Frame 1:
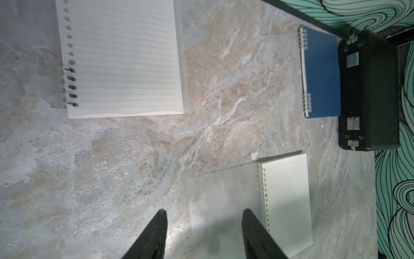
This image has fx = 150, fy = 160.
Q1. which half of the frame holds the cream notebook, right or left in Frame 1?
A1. Right.

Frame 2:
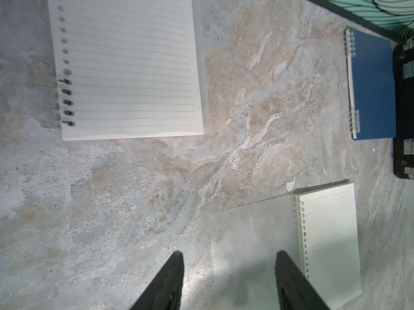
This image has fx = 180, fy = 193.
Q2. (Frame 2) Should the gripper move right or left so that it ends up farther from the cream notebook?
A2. Left.

